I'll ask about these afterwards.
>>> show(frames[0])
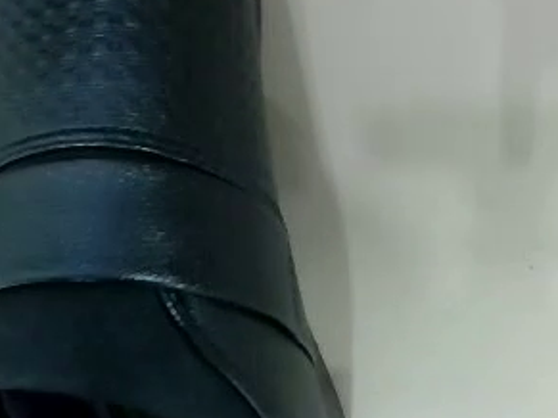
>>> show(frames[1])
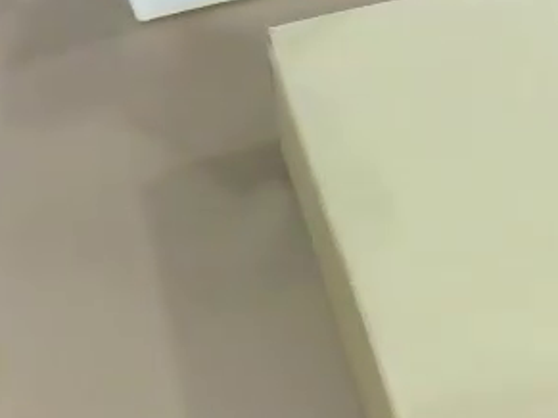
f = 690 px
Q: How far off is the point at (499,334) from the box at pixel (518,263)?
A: About 4.2cm, straight-line.
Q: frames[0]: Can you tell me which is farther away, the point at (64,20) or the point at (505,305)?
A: The farther one is the point at (505,305).
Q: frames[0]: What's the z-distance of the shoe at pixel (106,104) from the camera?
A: 12.2cm from the camera.
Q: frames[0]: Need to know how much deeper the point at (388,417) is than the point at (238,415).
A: The point at (388,417) is farther by 9.8cm.
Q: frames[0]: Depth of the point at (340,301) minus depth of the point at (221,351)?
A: Just about 8.8cm.
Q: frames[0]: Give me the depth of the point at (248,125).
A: Depth: 14.2cm.
